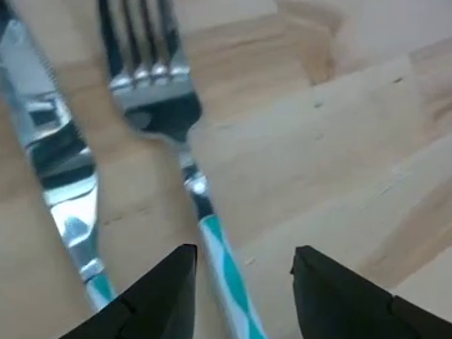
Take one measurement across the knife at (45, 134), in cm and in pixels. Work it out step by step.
Physical size ≈ 1.7 cm
Opposite edges: (22, 145), (75, 121)
Size in the image = √((75 - 22)² + (145 - 121)²) = 58 px
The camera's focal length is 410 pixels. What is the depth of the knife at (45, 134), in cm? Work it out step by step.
Distance = focal length × physical size / size in the image = 410 × 1.7 / 58 = 12.0 cm
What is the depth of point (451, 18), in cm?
21.2
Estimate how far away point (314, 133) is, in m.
0.17
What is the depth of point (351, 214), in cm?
16.8
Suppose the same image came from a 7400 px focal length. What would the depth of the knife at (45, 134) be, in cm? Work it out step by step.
Distance = focal length × physical size / size in the image = 7400 × 1.7 / 58 = 216.9 cm
